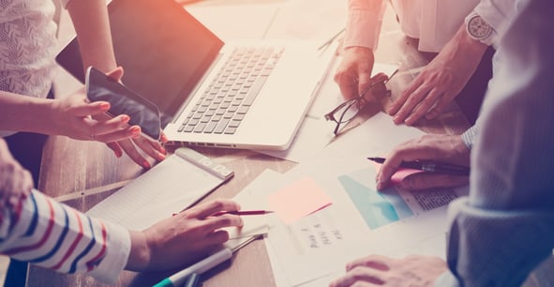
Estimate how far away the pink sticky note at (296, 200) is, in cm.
79.0
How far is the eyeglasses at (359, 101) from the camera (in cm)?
96.4
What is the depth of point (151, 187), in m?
0.874
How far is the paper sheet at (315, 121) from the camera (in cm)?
94.5
